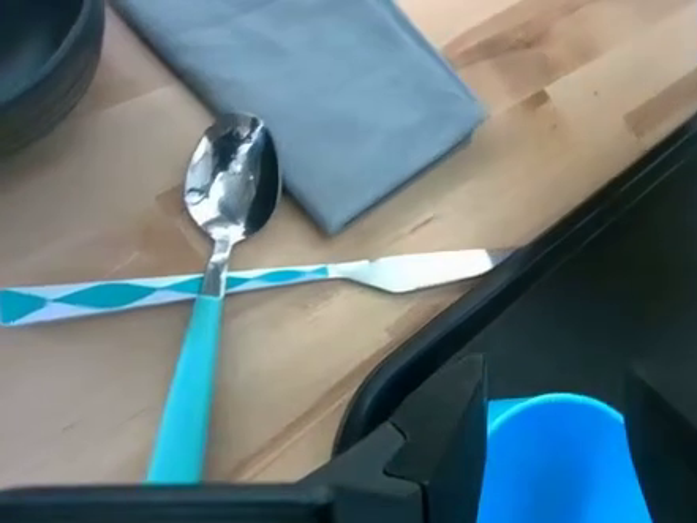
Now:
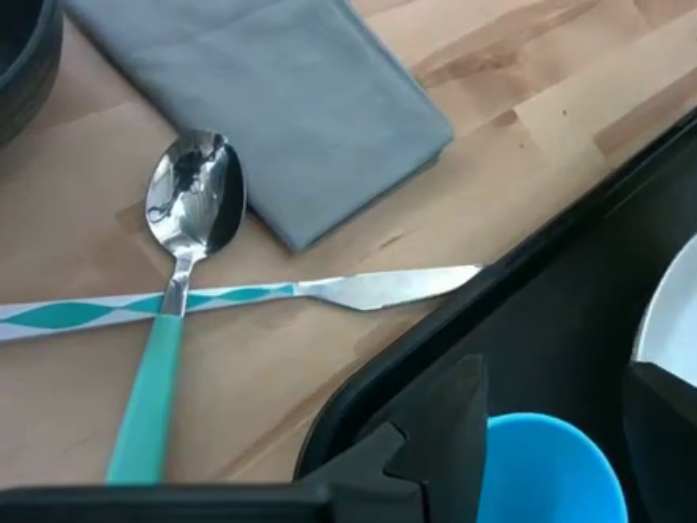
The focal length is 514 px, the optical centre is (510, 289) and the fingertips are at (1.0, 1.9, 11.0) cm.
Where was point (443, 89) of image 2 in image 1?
[474, 69]
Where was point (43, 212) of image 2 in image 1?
[88, 195]
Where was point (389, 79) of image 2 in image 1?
[420, 60]
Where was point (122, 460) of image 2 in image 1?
[166, 443]
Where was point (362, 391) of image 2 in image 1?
[397, 372]
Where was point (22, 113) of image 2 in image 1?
[65, 100]
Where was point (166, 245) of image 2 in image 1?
[205, 227]
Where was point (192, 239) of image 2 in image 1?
[230, 220]
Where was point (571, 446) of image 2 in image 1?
[604, 426]
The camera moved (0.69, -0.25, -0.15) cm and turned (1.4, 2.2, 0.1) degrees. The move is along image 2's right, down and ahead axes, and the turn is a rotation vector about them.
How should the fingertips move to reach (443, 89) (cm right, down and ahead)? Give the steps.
Same point in image 1: (474, 69)
Lens distortion: small, but the parallax is too slight for a reliable depth
Depth ≈ 31.4 cm
Right of the camera = (x − centre x) × depth / focal length = (443 − 510) × 31.4 / 514 = -4.1 cm
Down from the camera = (y − centre y) × depth / focal length = (89 − 289) × 31.4 / 514 = -12.2 cm
From the fingertips = (right, down, depth) − fingertips = (-4.1, -12.2, 31.4) − (1.0, 1.9, 11.0) = (-5.1, -14.1, 20.4) cm
Between the fingers? no
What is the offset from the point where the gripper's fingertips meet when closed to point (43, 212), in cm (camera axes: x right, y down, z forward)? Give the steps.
Same point in image 1: (88, 195)
Lens distortion: small
Without the rotation = (88, 195) rotated by (-1.4, -2.2, -0.1) degrees = (56, 206)
Disparity in x = 56 − 43 = 13 px
Pixels from centre = 56 − 510 = -454 px
Depth = (focal length × move right − pixels from centre × move ahead) / disparity = (514 × 0.69 − (-454) × (-0.15)) / 13 = (354.66 − 68.1) / 13 = 286.56 / 13 = 22.0 cm
Right of the camera ≈ -20.3 cm
Down from the camera ≈ -3.4 cm
From the fingertips = (right, down, depth) − fingertips = (-20.3, -3.4, 22.0) − (1.0, 1.9, 11.0) = (-21.3, -5.3, 11.0) cm
Between the fingers? no
